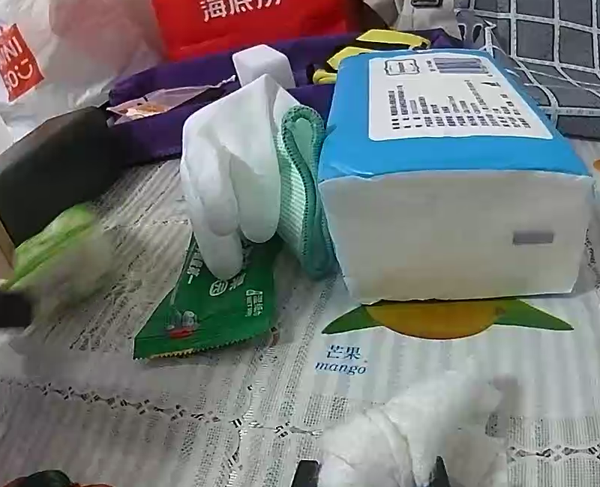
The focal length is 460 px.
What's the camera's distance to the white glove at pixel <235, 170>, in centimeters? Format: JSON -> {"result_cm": 19.5}
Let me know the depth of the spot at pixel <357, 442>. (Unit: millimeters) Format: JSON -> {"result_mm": 100}
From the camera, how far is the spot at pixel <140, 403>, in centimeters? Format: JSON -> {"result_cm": 15.4}
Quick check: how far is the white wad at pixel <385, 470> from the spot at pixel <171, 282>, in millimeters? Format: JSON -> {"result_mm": 146}
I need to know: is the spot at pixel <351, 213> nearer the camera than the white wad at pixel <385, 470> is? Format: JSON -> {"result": false}
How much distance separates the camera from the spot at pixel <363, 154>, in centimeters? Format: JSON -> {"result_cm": 14.7}
